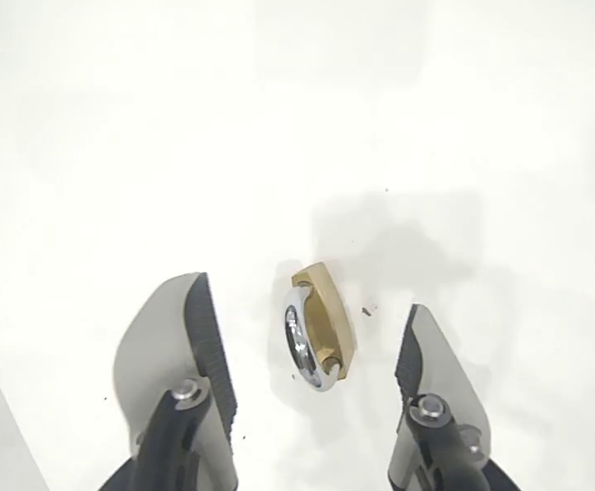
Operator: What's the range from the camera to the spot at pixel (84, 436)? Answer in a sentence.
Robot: The scene depth at the spot at pixel (84, 436) is 0.222 metres.
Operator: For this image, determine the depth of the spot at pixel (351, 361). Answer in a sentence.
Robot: The camera sees the spot at pixel (351, 361) at a depth of 0.181 metres.
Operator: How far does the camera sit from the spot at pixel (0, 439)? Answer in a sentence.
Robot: The z-distance from the camera to the spot at pixel (0, 439) is 1.103 metres.
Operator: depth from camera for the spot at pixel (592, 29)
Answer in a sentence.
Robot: The estimated depth of the spot at pixel (592, 29) from the camera is 0.152 metres.
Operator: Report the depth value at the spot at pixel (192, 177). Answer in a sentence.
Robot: The spot at pixel (192, 177) has a depth from the camera of 0.194 metres.
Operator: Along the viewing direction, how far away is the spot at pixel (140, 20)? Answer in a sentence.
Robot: From where the picture was taken, the spot at pixel (140, 20) is about 0.196 metres away.
